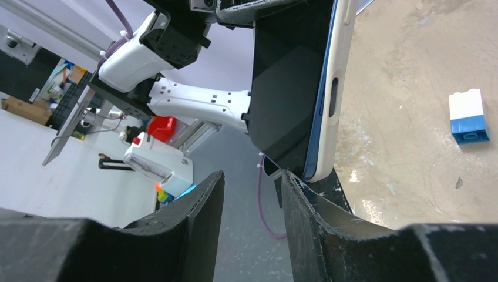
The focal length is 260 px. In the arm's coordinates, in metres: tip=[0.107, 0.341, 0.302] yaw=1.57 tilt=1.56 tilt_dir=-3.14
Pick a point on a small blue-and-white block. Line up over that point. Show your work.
Small blue-and-white block: pixel (469, 127)
Where the gripper would land: (423, 281)
Offset right in the picture ≈ 0.126 m
Offset up in the picture ≈ 0.135 m
Picture right, in the arm's axes = (cos(yaw), sin(yaw)) = (cos(1.57), sin(1.57)) = (0.001, 1.000)
Picture up, in the arm's axes = (-sin(yaw), cos(yaw)) = (-1.000, 0.001)
Move = offset right × picture right + offset up × picture up = 0.126 × (0.001, 1.000) + 0.135 × (-1.000, 0.001) = (-0.135, 0.126) m
Target = tip + move = (0.107, 0.341) + (-0.135, 0.126) = (-0.028, 0.467) m
Length of the move = √((-0.135)² + 0.126²) = 0.185 m
Lined up before the move (within 0.02 m)? 0.185 ≥ 0.02, so no
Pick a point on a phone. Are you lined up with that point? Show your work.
Phone: pixel (303, 36)
Where the gripper would land: (423, 281)
Offset right in the picture ≈ 0.069 m (as if seen from straight overhead; perspective puts the point's pixel left of the landing spot)
Offset up in the picture ≈ 0.041 m
Picture right, in the arm's axes = (cos(yaw), sin(yaw)) = (cos(1.57), sin(1.57)) = (0.001, 1.000)
Picture up, in the arm's axes = (-sin(yaw), cos(yaw)) = (-1.000, 0.001)
Move = offset right × picture right + offset up × picture up = 0.069 × (0.001, 1.000) + 0.041 × (-1.000, 0.001) = (-0.041, 0.069) m
Target = tip + move = (0.107, 0.341) + (-0.041, 0.069) = (0.066, 0.410) m
Length of the move = √((-0.041)² + 0.069²) = 0.080 m
Lined up (within 0.02 m)? 0.080 ≥ 0.02, so no
